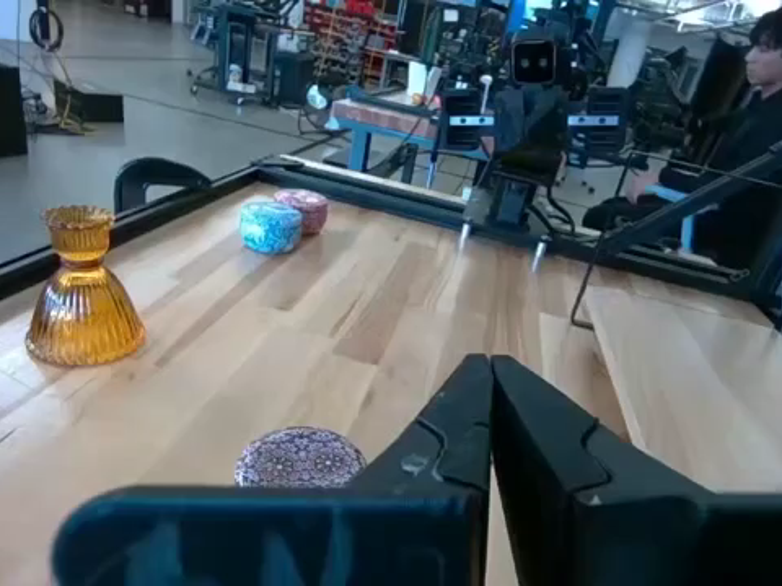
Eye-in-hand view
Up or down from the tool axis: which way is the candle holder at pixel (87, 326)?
You'd move down.
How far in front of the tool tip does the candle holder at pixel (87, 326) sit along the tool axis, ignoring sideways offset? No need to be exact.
About 0.21 m along the axis.
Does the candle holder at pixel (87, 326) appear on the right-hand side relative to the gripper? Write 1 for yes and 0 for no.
0
